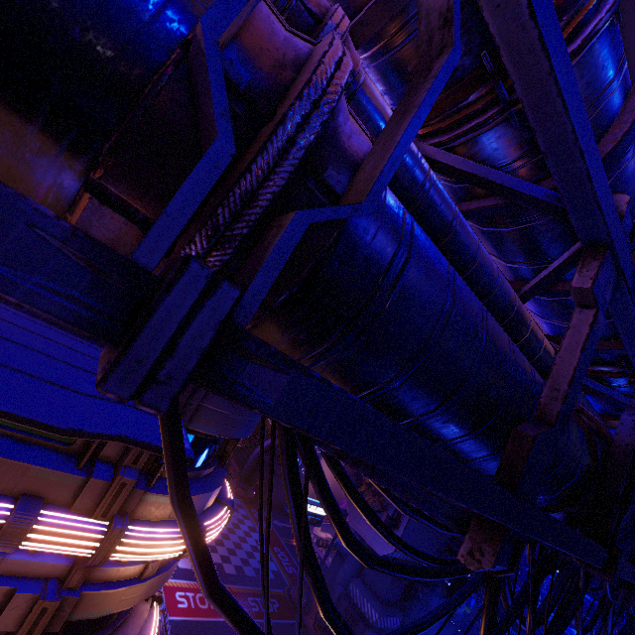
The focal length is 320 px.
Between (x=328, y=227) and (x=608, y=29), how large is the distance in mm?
3025

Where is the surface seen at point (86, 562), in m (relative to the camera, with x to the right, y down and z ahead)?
(-4.91, 5.21, 6.76)

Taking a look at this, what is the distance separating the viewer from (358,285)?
1478mm

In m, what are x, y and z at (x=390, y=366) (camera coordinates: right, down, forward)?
(0.41, 0.28, 1.78)

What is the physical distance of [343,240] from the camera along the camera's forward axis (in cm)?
140

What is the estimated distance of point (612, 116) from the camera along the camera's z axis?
2684mm

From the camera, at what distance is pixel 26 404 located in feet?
9.91

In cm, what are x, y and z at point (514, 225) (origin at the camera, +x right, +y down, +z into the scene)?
(214, -100, 345)

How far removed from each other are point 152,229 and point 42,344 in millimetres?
5252

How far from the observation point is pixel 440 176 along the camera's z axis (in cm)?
355

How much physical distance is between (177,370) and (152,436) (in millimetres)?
3742

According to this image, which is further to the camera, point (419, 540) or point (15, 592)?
point (419, 540)

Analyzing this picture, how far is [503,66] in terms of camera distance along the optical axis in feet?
7.50

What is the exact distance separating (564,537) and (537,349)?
227 cm

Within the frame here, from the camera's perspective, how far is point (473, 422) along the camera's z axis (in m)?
2.28

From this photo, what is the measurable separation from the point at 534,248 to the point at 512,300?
628 millimetres

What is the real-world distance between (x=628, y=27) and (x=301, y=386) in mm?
4700

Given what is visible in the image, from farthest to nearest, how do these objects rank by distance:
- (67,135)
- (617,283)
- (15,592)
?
1. (15,592)
2. (617,283)
3. (67,135)

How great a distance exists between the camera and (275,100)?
1.05 metres

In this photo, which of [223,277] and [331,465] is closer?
[223,277]

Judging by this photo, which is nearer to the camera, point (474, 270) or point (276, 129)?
point (276, 129)

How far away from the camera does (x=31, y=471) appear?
21.1 ft

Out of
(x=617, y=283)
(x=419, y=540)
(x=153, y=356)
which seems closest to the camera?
(x=153, y=356)
